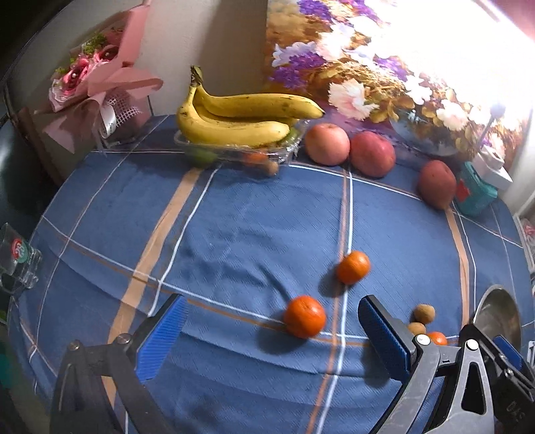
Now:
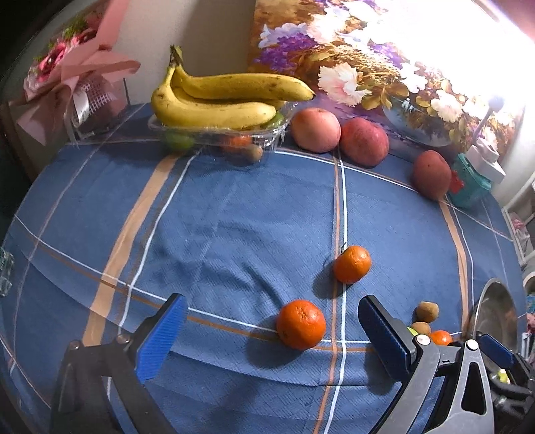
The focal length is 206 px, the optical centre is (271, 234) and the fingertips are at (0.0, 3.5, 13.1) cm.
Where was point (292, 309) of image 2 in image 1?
[296, 303]
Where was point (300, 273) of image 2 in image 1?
[307, 274]
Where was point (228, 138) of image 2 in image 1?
[246, 155]
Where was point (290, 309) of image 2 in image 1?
[295, 303]
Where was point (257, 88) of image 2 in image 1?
[271, 108]
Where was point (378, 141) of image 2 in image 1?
[383, 154]
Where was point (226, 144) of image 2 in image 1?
[245, 159]
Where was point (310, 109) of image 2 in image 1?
[321, 125]
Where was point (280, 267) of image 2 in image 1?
[290, 268]
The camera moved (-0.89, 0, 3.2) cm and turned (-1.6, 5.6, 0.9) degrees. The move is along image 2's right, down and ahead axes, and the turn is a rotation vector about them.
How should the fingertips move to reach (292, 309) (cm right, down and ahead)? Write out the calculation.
Same point in image 1: (296, 303)
Lens distortion: small
With the camera's turn undone = (296, 303) rotated by (1.6, -5.6, -0.9) degrees = (277, 296)
Parallax in x = 277 - 292 = -15 px
Pixels from centre = 277 - 271 = 6 px
Depth = (focal length * move right - pixels from centre * move ahead) / parallax = (206 * (-0.89) - 6 * 3.2) / (-15) = (-183.34 - 19.2) / (-15) = -202.54 / (-15) = 13.5 cm
Right of the camera ~ 1.5 cm
Down from the camera ~ 5.2 cm
From the fingertips = (right, down, depth) - fingertips = (1.5, 5.2, 13.5) - (0.0, 3.5, 13.1) = (1.5, 1.7, 0.4) cm
Is that point where the fingertips would close? maybe
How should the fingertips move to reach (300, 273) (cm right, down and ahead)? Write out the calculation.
Same point in image 1: (307, 274)
Lens distortion: small
With the camera's turn undone = (307, 274) rotated by (1.6, -5.6, -0.9) degrees = (287, 267)
Parallax in x = 287 - 300 = -13 px
Pixels from centre = 287 - 271 = 16 px
Depth = (focal length * move right - pixels from centre * move ahead) / parallax = (206 * (-0.89) - 16 * 3.2) / (-13) = (-183.34 - 51.2) / (-13) = -234.54 / (-13) = 18.0 cm
Right of the camera = (x - centre x) * depth / focal length = (300 - 271) * 18.0 / 206 = 2.5 cm
Down from the camera = (y - centre y) * depth / focal length = (273 - 234) * 18.0 / 206 = 3.4 cm
From the fingertips = (right, down, depth) - fingertips = (2.5, 3.4, 18.0) - (0.0, 3.5, 13.1) = (2.5, -0.1, 4.9) cm
Is that point where the fingertips would close? no
